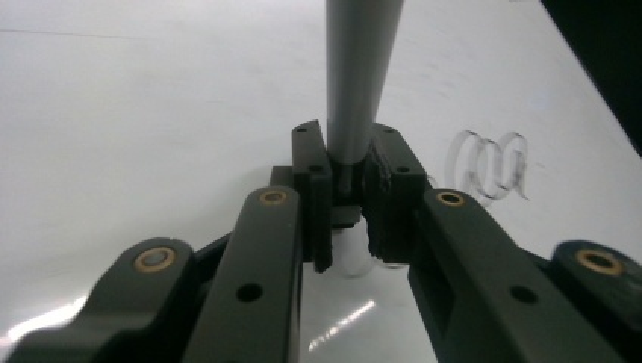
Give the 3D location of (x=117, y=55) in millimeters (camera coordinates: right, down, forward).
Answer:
(-69, -43, 111)

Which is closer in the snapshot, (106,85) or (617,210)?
(106,85)

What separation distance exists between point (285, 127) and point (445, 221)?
75 mm

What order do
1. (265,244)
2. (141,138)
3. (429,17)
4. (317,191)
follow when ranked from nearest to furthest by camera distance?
(265,244) → (317,191) → (141,138) → (429,17)

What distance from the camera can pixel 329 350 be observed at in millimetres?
105

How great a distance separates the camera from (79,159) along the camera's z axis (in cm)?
9.6

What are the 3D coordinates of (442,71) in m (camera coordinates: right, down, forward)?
(0.065, -0.059, 0.176)

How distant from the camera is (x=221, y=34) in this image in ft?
0.425

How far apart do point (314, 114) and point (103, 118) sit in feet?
0.239

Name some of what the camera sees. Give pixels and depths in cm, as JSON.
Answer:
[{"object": "grey marker", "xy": [355, 83], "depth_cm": 7.0}]

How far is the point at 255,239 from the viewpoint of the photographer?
0.064 meters

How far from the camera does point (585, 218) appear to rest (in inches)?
7.21

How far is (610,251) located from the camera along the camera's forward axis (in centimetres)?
6.3

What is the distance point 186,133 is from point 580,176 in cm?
21.9

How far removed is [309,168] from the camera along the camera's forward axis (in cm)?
8.7

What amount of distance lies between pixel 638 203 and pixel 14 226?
31.2cm

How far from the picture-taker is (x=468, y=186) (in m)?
0.155

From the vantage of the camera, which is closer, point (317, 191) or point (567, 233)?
point (317, 191)
